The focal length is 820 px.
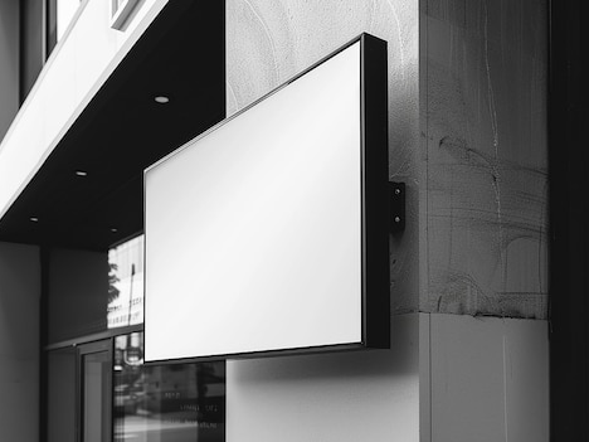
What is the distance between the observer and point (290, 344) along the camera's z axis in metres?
2.21

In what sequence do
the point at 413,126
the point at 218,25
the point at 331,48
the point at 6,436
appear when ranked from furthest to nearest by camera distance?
the point at 6,436 → the point at 218,25 → the point at 331,48 → the point at 413,126

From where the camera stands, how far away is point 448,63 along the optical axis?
79.2 inches

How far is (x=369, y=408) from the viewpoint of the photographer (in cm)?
202

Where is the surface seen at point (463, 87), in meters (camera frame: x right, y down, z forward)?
(0.42, -0.33, 2.04)

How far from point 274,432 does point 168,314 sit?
2.42 ft

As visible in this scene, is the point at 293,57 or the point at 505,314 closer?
the point at 505,314

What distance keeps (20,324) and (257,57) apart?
6.97 meters

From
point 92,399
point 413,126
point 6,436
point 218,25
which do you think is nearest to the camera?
point 413,126

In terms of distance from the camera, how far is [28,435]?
865 centimetres

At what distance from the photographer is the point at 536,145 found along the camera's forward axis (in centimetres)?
217

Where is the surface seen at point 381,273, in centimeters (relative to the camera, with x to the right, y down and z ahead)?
(21, 12, 193)

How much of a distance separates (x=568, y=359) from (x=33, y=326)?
25.4 feet

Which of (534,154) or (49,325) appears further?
(49,325)

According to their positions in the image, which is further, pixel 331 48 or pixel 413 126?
pixel 331 48

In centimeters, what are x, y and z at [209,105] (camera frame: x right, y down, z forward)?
(-49, -67, 472)

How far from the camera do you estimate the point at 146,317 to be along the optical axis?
318 centimetres

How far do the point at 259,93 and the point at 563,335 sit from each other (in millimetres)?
1217

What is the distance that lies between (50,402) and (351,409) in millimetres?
7434

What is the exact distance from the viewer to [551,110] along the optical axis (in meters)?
2.20

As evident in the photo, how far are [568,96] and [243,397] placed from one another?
136 cm

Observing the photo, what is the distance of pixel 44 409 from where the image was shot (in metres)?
8.85

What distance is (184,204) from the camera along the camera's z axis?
2.90m
